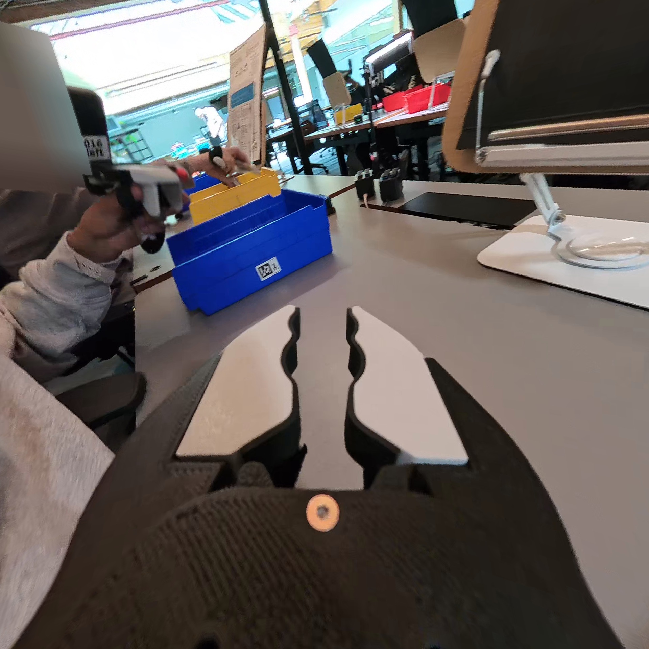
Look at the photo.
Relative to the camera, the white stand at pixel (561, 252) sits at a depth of 13 in.
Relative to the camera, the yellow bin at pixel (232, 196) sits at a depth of 32 in.
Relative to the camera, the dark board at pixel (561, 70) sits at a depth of 9 in.
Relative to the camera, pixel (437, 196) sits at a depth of 24 in.
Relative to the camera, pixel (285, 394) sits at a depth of 3 in.
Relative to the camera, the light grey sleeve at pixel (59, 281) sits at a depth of 16 in.
